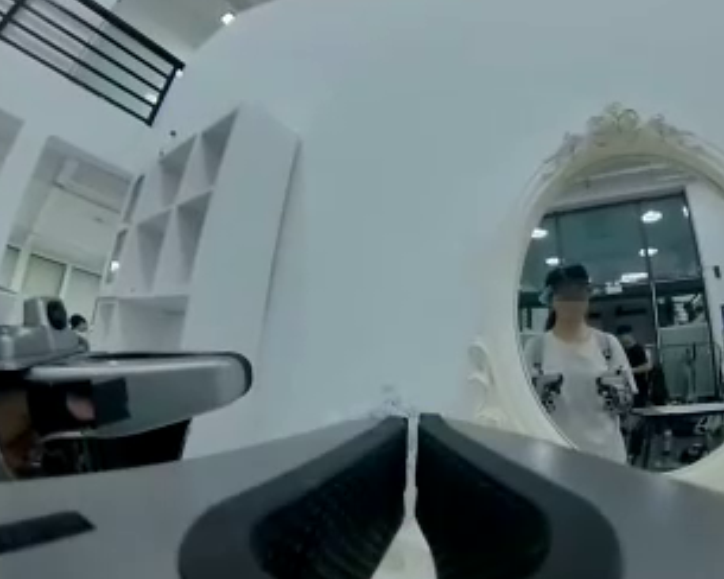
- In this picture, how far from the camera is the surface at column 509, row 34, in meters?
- 0.675 m
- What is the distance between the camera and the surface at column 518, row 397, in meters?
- 0.559 m
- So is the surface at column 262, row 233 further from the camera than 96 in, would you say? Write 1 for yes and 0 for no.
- 0
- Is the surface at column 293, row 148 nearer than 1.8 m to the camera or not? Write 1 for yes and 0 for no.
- 1
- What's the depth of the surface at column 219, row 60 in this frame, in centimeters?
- 188.9 cm
